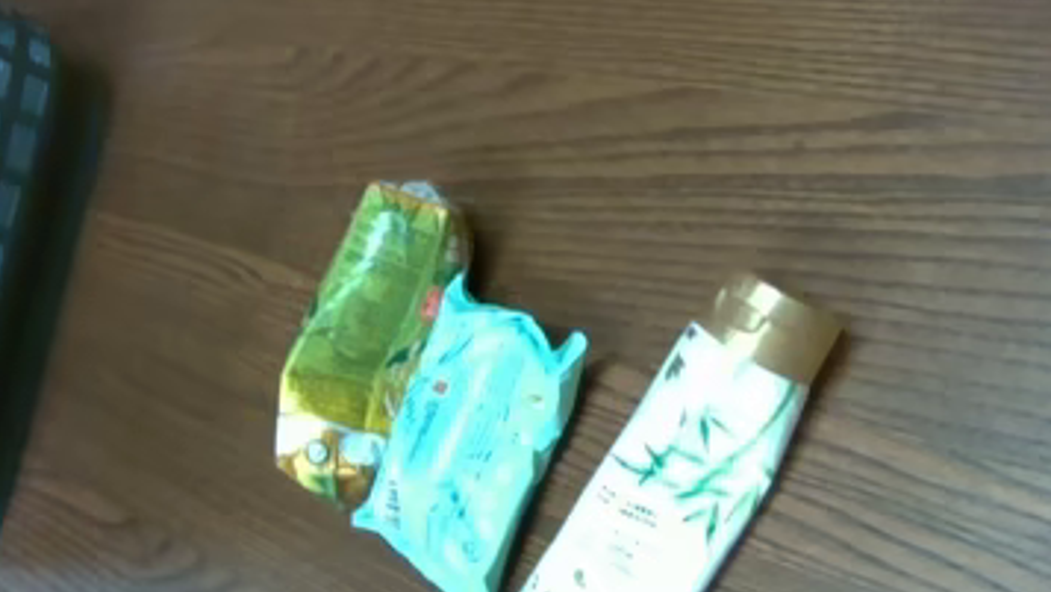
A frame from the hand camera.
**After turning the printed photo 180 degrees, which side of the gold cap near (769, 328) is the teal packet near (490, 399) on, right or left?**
right

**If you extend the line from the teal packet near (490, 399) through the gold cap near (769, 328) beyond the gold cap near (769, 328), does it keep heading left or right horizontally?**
right

